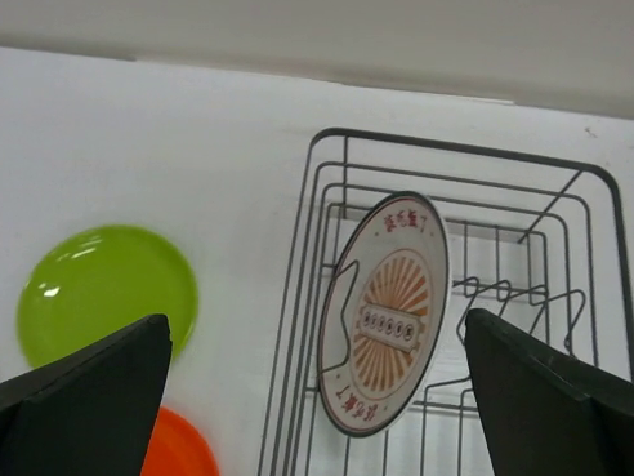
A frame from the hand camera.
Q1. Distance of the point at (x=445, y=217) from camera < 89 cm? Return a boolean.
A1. true

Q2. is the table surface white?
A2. yes, it's white

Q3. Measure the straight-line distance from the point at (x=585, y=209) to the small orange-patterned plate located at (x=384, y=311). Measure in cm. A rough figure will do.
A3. It's about 28 cm.

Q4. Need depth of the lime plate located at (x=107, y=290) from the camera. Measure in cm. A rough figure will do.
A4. 45 cm or so.

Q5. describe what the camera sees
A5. A patterned white plate stands in a dark wire rack on a white table, with a green plate and part of an orange one to the left and dark gripper fingers at the bottom.

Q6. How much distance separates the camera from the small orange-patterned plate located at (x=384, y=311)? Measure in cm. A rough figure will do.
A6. It's roughly 37 cm from the lens.

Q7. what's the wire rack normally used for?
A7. holding or drying dishes

